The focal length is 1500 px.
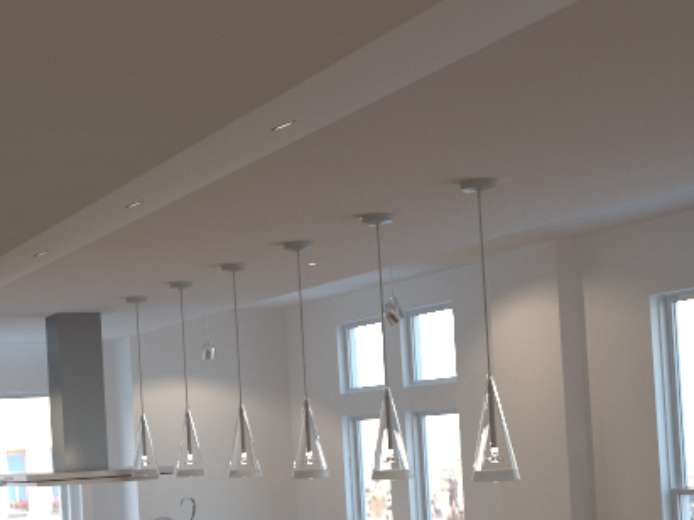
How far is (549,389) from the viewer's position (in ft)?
27.5

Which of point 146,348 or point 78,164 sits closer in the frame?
point 78,164

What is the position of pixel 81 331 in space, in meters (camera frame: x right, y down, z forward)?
(-1.60, 0.43, 8.94)

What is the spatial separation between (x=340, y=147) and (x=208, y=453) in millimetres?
7436

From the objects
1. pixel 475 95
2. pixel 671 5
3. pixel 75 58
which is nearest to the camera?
pixel 75 58

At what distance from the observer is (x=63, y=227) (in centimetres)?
388

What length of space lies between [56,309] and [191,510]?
3140 millimetres

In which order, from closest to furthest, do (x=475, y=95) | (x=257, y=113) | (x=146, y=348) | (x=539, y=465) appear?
1. (x=257, y=113)
2. (x=475, y=95)
3. (x=539, y=465)
4. (x=146, y=348)

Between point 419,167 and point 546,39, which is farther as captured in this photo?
point 419,167

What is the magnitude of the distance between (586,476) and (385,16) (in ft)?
21.5

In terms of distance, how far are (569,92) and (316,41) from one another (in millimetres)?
1775

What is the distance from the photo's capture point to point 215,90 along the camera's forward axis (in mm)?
2357

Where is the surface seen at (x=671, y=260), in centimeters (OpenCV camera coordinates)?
(161, 1, 767)

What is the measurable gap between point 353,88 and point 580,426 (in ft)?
18.4

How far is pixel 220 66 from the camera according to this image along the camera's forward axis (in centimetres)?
221

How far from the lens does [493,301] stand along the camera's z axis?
8901 millimetres

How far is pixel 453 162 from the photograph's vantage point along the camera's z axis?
467cm

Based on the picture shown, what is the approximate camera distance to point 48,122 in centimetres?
250

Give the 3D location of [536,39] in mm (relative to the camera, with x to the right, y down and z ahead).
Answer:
(393, -458, 3251)

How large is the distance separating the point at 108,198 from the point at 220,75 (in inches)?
47.3

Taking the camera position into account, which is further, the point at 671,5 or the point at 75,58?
the point at 671,5

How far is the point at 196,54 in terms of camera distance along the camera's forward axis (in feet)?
7.01

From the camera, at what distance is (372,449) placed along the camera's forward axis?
1080 centimetres
